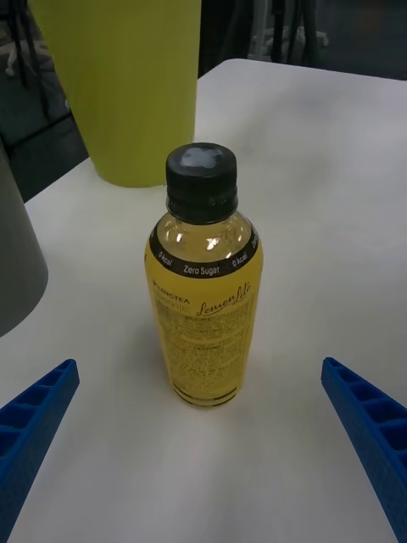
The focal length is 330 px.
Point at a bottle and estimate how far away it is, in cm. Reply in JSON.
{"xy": [204, 279], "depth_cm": 15.2}
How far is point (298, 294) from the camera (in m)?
0.348
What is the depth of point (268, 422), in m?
0.265
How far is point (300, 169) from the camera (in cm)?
50.5
